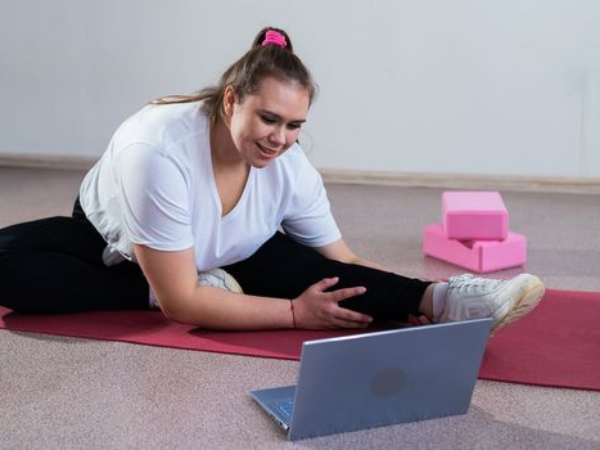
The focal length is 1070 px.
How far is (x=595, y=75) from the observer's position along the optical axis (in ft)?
11.6

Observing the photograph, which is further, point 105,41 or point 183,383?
point 105,41

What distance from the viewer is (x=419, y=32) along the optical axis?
12.0 ft

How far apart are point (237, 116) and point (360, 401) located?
59 cm

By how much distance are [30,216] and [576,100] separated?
5.99 ft

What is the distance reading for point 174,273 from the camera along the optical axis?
2028mm

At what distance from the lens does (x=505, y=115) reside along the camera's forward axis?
3650mm

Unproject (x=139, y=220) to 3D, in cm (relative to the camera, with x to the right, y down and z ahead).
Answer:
(-30, -1, 199)

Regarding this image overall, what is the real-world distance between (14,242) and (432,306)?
884 millimetres

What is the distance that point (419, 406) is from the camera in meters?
1.76

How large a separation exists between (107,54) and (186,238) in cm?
215

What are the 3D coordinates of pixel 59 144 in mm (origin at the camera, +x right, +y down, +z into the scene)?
(-937, -313, 4145)

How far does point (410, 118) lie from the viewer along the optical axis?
3.75 metres

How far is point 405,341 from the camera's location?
165 cm

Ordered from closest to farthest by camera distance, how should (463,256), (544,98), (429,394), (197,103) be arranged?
(429,394), (197,103), (463,256), (544,98)

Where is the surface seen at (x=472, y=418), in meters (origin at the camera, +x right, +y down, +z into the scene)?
(0.29, 0.32, 1.79)

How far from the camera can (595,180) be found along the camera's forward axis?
3.63 meters

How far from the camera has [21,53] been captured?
4.08 m

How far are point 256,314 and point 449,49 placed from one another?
180cm

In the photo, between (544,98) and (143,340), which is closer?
(143,340)

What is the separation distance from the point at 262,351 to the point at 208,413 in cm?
28

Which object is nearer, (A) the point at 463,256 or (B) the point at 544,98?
(A) the point at 463,256

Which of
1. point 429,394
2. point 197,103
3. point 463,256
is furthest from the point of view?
point 463,256
